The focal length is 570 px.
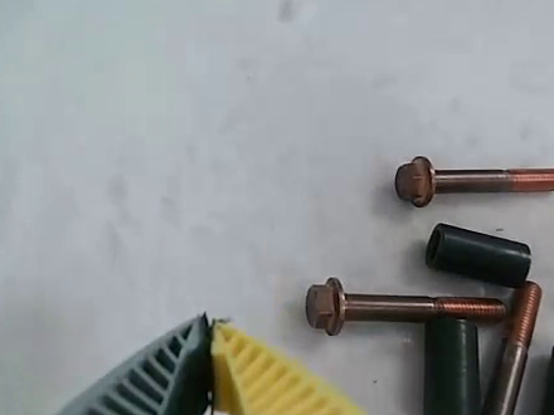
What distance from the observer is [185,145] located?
0.255m

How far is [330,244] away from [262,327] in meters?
0.046

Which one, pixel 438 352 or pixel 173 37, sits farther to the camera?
pixel 173 37

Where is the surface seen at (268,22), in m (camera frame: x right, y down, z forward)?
(-0.004, -0.097, 0.298)

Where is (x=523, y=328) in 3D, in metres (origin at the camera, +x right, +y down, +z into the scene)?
(0.092, 0.046, 0.218)

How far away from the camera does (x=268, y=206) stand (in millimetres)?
242

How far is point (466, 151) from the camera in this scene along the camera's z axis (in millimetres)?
265

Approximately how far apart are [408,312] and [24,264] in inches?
5.90

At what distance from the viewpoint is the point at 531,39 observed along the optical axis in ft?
0.986

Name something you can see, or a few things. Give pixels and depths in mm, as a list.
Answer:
- sleeve (451,370): 205 mm

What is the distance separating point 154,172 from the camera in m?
0.246

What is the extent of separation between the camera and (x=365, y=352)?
215mm

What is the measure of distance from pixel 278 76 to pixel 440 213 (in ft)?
0.331

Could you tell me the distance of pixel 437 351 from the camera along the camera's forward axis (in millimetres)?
210

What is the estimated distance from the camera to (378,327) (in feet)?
0.726

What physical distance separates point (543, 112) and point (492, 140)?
0.031m
